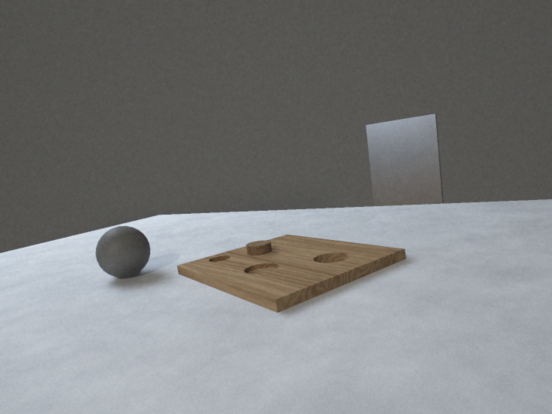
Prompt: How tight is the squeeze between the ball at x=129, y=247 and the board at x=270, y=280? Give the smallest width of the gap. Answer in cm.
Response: 5

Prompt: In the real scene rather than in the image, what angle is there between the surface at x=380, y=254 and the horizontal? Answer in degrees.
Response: 2

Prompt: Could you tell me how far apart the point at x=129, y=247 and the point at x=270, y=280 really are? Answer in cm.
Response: 21

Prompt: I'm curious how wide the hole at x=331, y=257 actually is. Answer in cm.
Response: 4

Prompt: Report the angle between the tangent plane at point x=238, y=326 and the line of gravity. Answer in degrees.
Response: 90

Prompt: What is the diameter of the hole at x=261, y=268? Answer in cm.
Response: 4

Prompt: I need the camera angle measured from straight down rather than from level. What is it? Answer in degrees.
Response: 83

